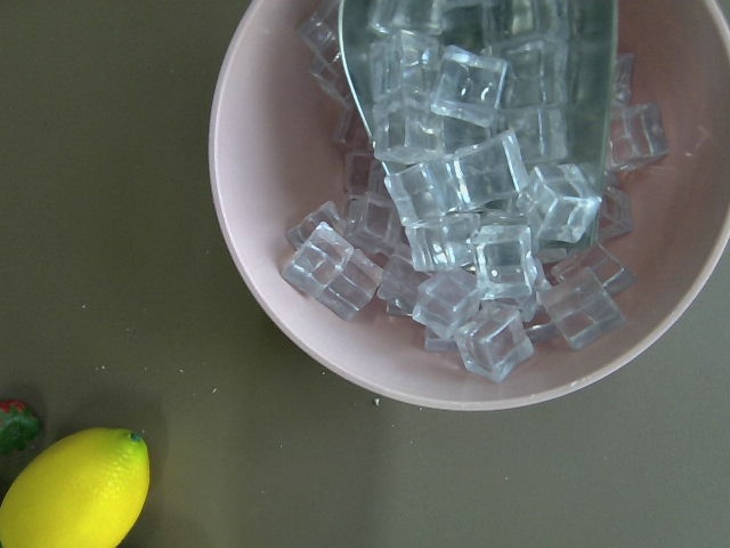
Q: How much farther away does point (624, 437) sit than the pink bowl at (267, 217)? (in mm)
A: roughly 48 mm
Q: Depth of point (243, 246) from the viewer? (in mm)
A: roughly 220 mm
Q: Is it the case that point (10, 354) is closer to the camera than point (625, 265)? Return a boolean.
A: false
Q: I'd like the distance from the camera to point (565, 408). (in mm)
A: roughly 296 mm
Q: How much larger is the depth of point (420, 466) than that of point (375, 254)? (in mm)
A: roughly 54 mm
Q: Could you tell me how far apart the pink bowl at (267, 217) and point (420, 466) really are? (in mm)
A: roughly 171 mm
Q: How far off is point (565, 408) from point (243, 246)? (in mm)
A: roughly 200 mm
